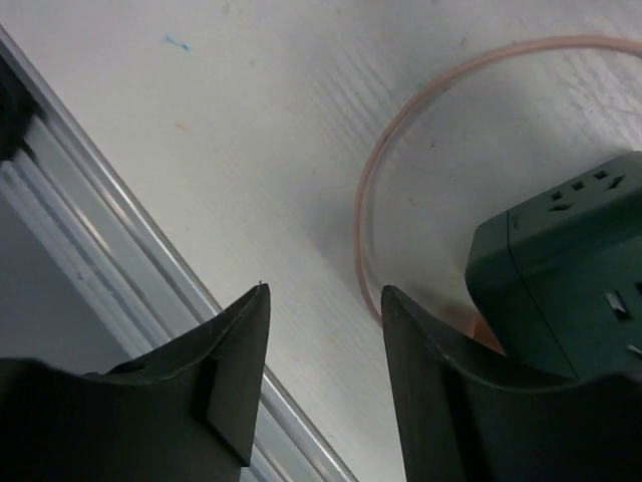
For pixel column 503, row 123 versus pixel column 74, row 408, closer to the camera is pixel column 74, row 408.
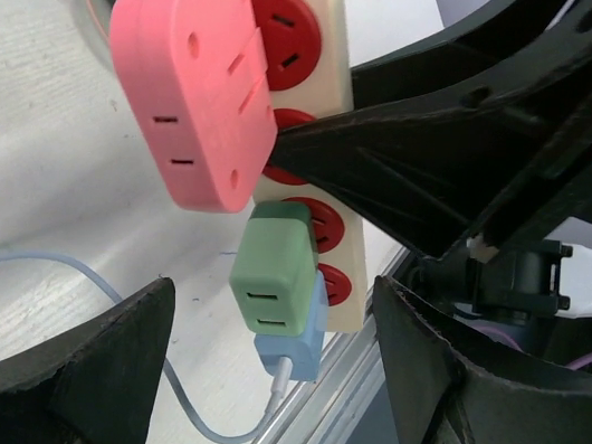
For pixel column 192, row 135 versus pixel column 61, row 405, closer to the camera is pixel column 61, row 405.
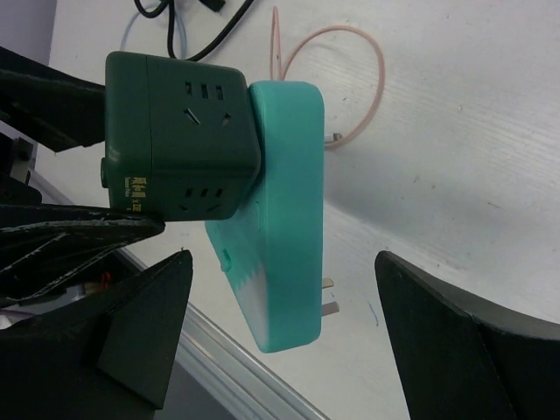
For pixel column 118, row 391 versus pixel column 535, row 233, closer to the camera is pixel column 118, row 391.
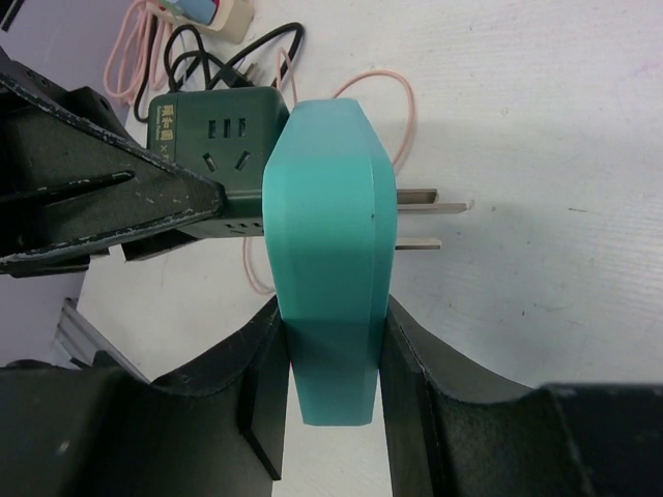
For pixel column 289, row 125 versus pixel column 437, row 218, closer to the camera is pixel column 289, row 125.
